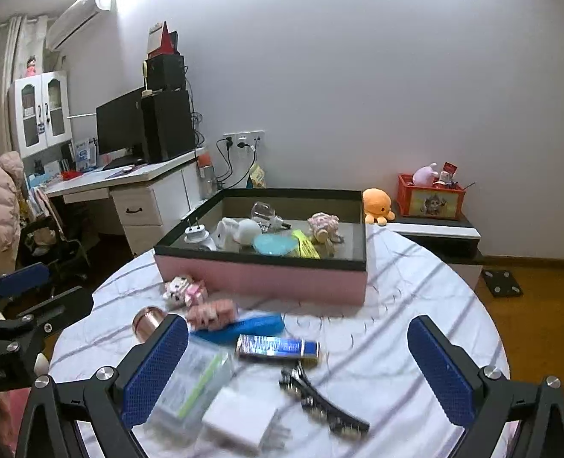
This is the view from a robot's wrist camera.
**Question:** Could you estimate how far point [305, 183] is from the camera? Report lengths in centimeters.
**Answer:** 145.3 centimeters.

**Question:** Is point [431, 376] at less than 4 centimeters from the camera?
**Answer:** Nope.

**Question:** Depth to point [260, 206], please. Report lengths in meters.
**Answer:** 0.443 meters.

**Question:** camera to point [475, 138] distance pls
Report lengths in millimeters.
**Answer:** 1080 millimeters.

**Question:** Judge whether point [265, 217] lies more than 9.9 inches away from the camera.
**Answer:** Yep.

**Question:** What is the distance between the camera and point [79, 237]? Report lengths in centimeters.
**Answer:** 152.0 centimeters.

